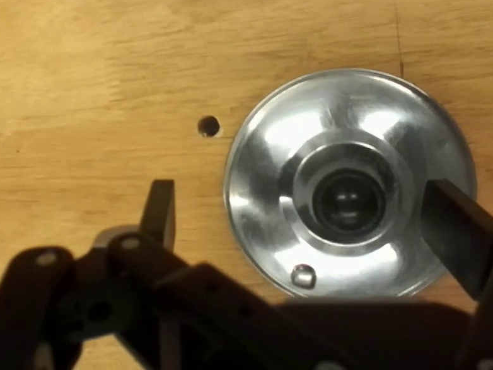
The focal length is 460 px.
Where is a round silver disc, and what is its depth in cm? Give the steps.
Location: (347, 137)
Endpoints: (224, 183), (475, 183)
Size in pixels = 475 - 224 = 251 px
Actual size ≈ 9.5 cm
Distance = focal length * actual size / size in pixels = 460 * 9.5 / 251 = 17.4 cm
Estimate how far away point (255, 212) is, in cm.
18.5
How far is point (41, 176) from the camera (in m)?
0.216
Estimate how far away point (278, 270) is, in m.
0.186
